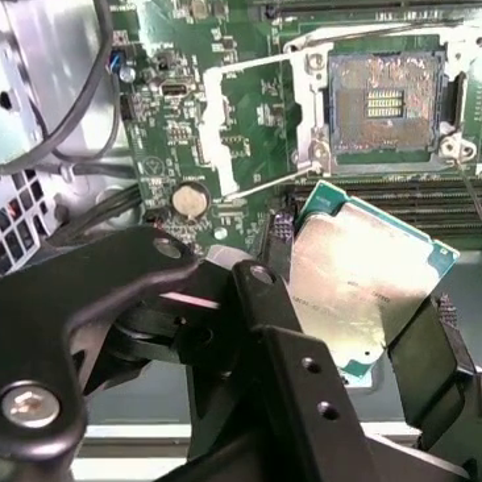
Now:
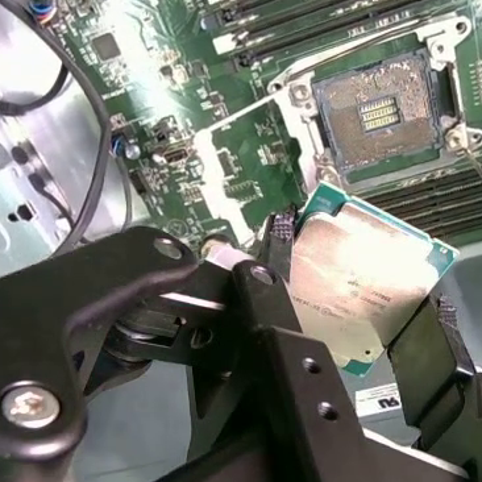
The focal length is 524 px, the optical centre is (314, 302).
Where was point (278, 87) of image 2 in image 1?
[294, 49]
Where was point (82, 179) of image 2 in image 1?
[63, 91]
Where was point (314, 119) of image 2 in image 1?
[321, 91]
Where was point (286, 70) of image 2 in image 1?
[307, 35]
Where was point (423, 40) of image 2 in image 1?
[444, 43]
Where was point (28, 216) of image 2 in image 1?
[7, 106]
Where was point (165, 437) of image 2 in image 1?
hidden
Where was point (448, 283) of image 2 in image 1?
hidden
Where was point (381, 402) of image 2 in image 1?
hidden
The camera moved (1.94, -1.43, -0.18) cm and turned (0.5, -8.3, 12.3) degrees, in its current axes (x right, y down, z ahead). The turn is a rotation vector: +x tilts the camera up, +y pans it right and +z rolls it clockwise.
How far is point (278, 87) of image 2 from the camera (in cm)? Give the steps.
Same point in image 1: (294, 49)
Lens distortion: small
Without the rotation = (294, 49) rotated by (-0.5, 8.3, -12.3) degrees = (317, 57)
Shift in x = 317 - 278 = 39 px
Pixels from centre = 317 - 314 = 3 px
Depth = (focal length × move right - pixels from centre × move ahead) / shift = (524 × 1.94 - 3 × (-0.18)) / 39 = (1016.56 - (-0.54)) / 39 = 1017.1 / 39 = 26.1 cm
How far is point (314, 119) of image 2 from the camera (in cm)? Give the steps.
Same point in image 1: (321, 91)
Lens distortion: small
Without the rotation = (321, 91) rotated by (-0.5, 8.3, -12.3) degrees = (352, 90)
Shift in x = 352 - 314 = 38 px
Pixels from centre = 352 - 314 = 38 px
Depth = (focal length × move right - pixels from centre × move ahead) / shift = (524 × 1.94 - 38 × (-0.18)) / 38 = (1016.56 - (-6.84)) / 38 = 1023.4 / 38 = 26.9 cm
